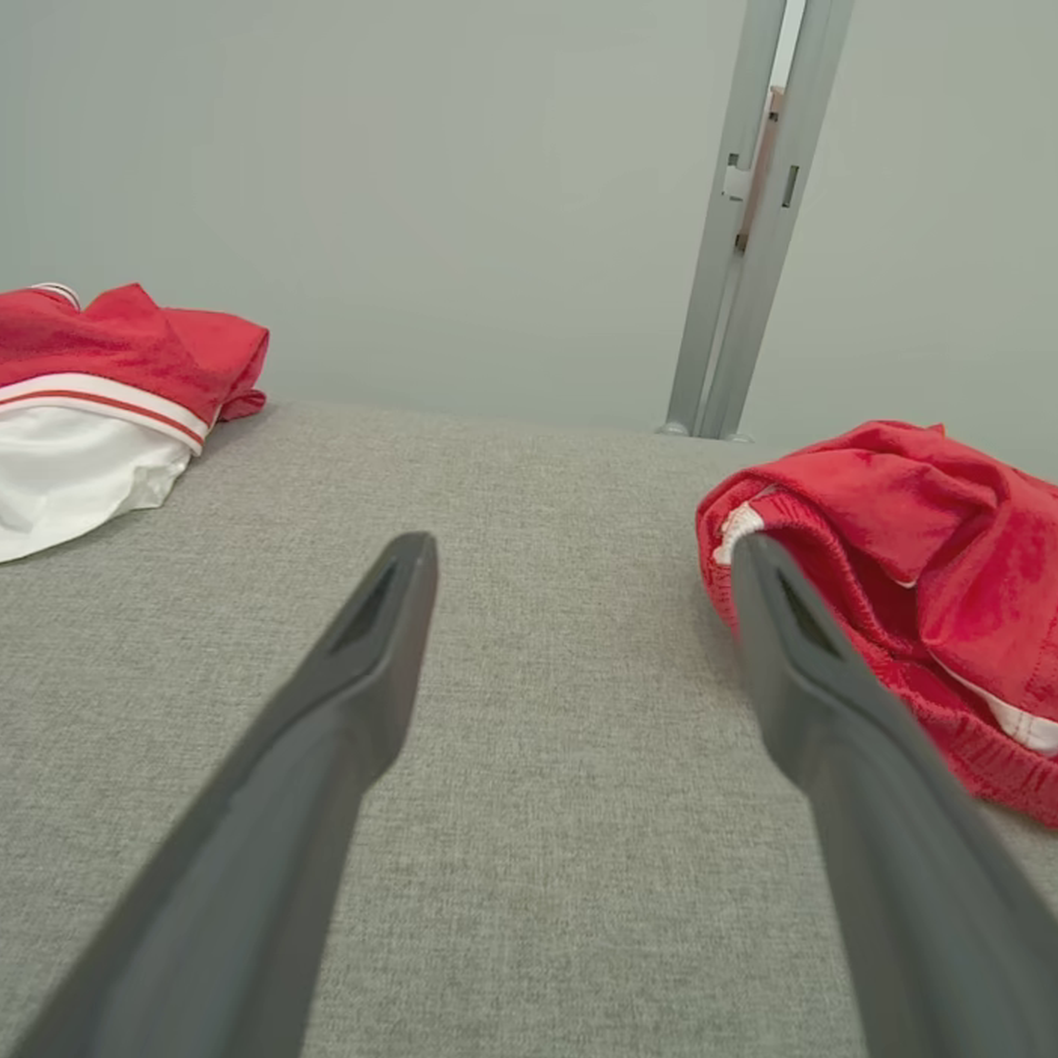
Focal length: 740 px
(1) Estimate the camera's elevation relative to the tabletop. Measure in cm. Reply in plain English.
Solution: The camera is at 19.7cm.
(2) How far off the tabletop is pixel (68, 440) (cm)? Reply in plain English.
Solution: Its height is 2.3cm.
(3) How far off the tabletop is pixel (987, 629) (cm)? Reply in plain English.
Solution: Its height is 3.7cm.
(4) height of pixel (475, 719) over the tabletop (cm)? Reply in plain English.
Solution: Its height is 0.0cm.
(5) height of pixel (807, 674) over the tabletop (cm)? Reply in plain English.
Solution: It's 14.0cm up.
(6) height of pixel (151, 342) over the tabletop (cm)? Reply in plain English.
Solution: Its height is 5.0cm.
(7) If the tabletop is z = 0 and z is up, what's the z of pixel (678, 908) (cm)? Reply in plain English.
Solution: It's 0.0cm up.
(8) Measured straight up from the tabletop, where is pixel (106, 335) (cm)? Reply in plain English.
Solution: Its height is 5.4cm.
